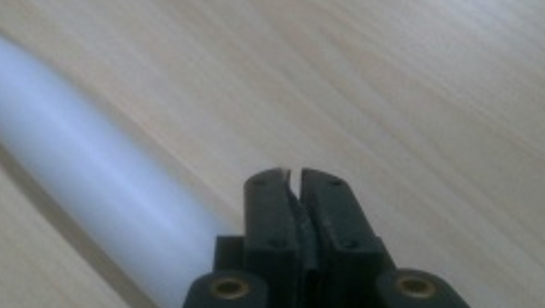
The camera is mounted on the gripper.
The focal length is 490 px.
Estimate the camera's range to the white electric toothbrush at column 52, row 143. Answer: 12.9 cm
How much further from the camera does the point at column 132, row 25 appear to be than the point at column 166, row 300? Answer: 6.9 cm
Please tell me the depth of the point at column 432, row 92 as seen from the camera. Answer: 16.7 cm
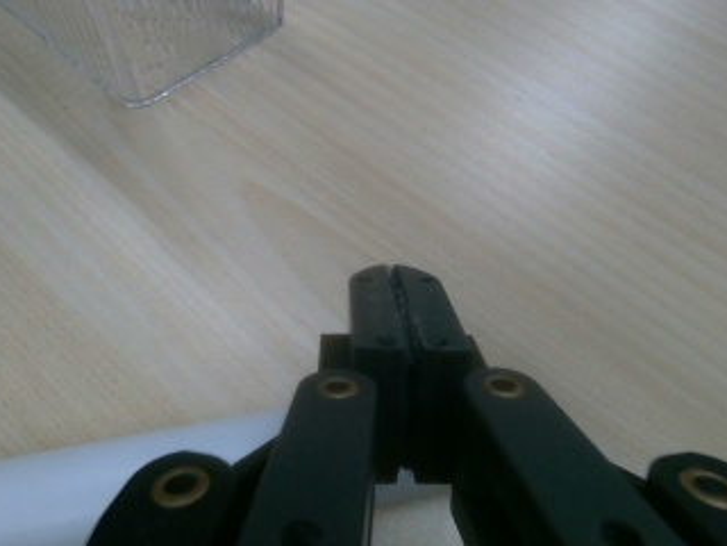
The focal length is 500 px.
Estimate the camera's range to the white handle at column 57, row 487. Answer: 9.0 cm
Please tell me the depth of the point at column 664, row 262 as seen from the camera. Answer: 17.3 cm
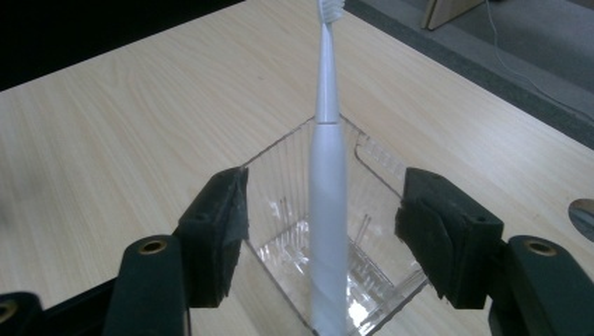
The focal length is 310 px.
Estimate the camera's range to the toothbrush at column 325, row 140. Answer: 17.8 cm
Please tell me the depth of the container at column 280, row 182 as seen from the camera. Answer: 21.5 cm
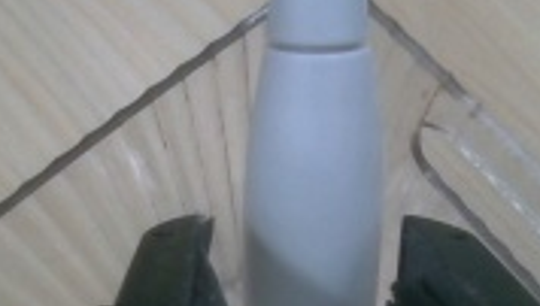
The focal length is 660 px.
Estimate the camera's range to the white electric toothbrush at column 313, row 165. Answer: 8.2 cm
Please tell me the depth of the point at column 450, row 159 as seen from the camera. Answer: 22.4 cm
